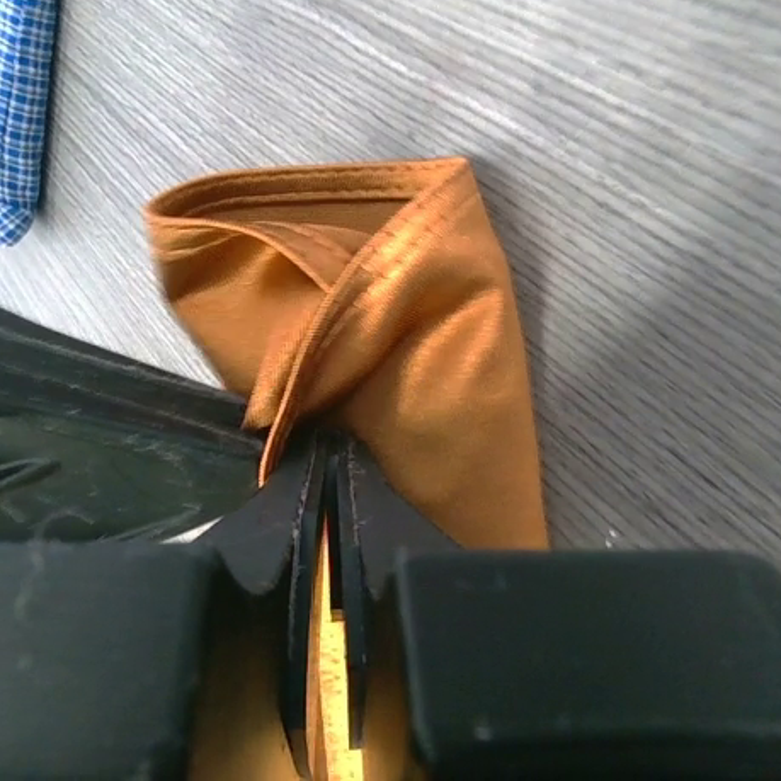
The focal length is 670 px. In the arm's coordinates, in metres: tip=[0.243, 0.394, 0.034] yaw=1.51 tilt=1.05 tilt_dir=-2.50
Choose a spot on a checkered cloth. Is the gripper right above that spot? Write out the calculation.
Checkered cloth: at (5, 79)
Spot straight below the gripper: (330, 452)
Error right in the image ~ -0.188 m
Error up in the image ~ 0.116 m
Image right, in the arm's axes = (cos(yaw), sin(yaw)) = (cos(1.51), sin(1.51)) = (0.061, 0.998)
Image up, in the arm's axes = (-sin(yaw), cos(yaw)) = (-0.998, 0.061)
Move = error right * image right + error up * image up = -0.188 * (0.061, 0.998) + 0.116 * (-0.998, 0.061) = (-0.127, -0.181) m
Target = tip + move = (0.243, 0.394) + (-0.127, -0.181) = (0.116, 0.213) m
Distance to move = sqrt((-0.127)**2 + (-0.181)**2) = 0.221 m
Lined up (within 0.02 m)? 0.221 >= 0.02, so no
